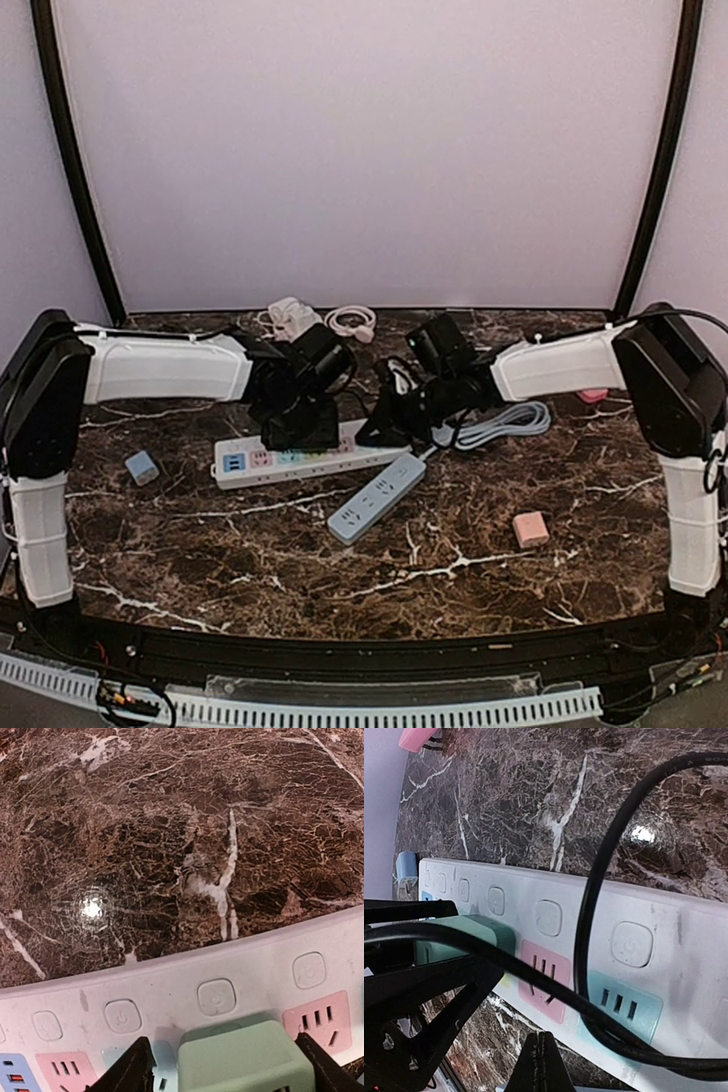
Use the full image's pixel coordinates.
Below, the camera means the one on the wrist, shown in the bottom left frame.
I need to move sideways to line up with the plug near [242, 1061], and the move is 0.5 cm to the right.
